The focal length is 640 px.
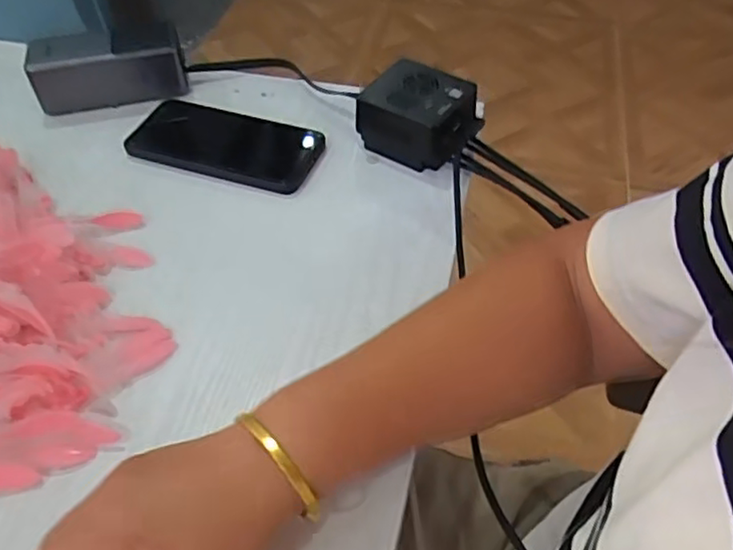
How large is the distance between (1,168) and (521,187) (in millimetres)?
403

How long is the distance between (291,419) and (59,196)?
1.031ft

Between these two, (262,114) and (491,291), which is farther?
(262,114)

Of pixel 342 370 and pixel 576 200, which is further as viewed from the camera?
pixel 576 200

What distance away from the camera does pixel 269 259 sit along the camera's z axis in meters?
0.47

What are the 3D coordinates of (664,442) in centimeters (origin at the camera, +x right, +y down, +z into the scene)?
(12.6, 7.1, 27.0)

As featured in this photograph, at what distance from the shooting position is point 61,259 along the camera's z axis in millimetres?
431

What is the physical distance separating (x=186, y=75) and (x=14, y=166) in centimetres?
17.5

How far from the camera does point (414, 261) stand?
472 millimetres

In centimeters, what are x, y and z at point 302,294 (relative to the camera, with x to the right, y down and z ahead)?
(-4.4, 1.3, 44.9)

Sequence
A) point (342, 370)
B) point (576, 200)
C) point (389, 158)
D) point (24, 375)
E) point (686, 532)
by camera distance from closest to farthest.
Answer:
1. point (686, 532)
2. point (342, 370)
3. point (24, 375)
4. point (389, 158)
5. point (576, 200)

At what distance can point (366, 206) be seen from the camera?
0.51 m

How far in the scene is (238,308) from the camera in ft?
1.44

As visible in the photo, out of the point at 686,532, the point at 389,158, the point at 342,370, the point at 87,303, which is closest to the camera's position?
the point at 686,532

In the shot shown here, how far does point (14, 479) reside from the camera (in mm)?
358

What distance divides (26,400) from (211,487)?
149 millimetres

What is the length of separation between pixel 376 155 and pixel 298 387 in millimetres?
269

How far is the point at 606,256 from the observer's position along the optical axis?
0.32m

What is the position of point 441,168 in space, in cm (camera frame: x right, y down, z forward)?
(6.2, -8.7, 52.4)

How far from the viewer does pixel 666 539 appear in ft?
0.80

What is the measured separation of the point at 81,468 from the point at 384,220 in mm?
266

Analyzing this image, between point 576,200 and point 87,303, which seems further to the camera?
point 576,200

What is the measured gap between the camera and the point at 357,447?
0.32 metres
